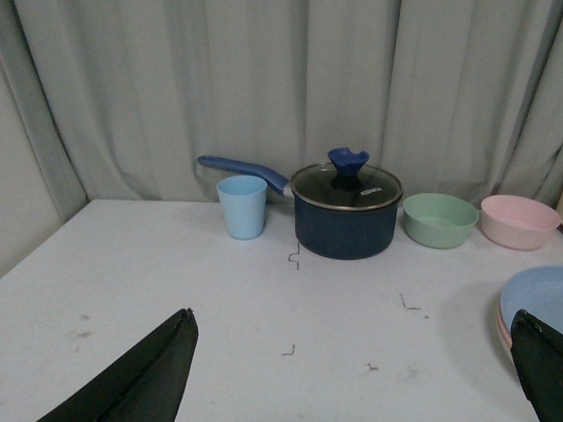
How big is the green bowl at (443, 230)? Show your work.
Real size ≈ 11.3 cm
Opposite edges: (404, 221), (477, 221)
Size in pixels = 477 − 404 = 73 px
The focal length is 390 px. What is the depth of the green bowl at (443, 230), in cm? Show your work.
Distance from the camera = focal length × real size ÷ size in pixels = 390 × 11.3 ÷ 73 = 60.4 cm
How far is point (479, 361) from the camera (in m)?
0.416
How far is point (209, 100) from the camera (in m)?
0.601
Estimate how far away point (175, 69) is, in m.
0.566
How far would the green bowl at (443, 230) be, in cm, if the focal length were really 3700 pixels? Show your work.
Distance from the camera = focal length × real size ÷ size in pixels = 3700 × 11.3 ÷ 73 = 572.7 cm
